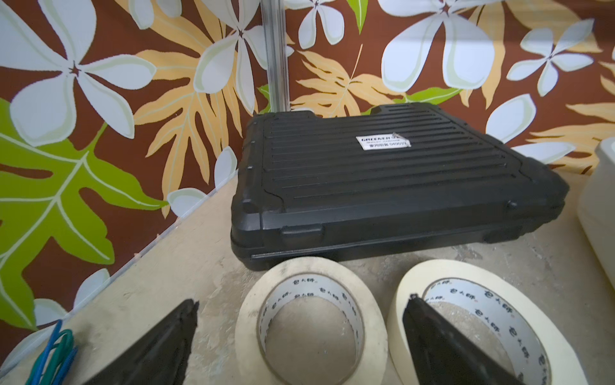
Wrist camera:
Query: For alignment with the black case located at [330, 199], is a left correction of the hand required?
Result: no
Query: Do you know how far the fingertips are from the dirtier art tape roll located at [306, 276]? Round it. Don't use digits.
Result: ten centimetres
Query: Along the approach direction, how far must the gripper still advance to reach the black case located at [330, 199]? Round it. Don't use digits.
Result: twelve centimetres
